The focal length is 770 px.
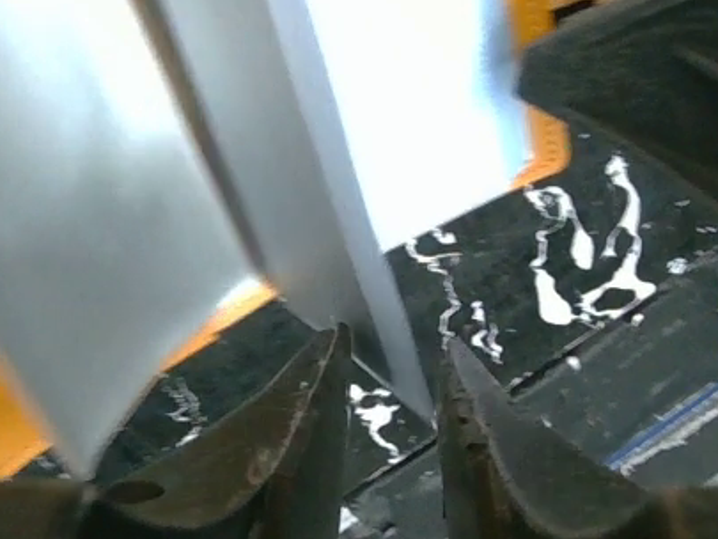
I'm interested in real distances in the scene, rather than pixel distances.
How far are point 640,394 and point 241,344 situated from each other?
158 mm

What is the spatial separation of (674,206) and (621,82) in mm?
106

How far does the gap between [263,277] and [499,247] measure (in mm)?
71

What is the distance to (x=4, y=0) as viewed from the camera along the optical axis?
0.131 meters

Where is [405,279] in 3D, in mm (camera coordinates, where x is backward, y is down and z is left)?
(-208, 3, -13)

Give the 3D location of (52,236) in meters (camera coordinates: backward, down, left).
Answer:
(-0.150, -0.006, 0.059)

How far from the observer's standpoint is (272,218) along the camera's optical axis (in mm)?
167

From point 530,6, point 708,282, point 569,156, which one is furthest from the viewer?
point 708,282

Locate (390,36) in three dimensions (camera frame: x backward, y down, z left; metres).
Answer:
(-0.159, -0.049, -0.007)

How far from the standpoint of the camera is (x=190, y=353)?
18.1cm

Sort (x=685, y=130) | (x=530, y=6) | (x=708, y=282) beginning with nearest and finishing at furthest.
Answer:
(x=685, y=130) < (x=530, y=6) < (x=708, y=282)

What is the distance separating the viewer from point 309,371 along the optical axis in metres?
0.123

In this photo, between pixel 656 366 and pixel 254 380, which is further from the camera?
pixel 656 366

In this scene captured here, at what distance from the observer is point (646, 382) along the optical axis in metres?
0.276

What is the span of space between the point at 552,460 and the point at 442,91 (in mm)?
106

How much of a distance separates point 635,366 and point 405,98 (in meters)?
0.153

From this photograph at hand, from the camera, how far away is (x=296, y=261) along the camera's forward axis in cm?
17.3

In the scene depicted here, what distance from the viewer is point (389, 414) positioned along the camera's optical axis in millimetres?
234

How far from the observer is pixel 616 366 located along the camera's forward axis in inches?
10.43

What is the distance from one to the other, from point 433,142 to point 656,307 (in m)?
0.123

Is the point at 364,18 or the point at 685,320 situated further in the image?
the point at 685,320

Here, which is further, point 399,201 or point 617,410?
point 617,410

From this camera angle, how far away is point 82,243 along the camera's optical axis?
154 millimetres
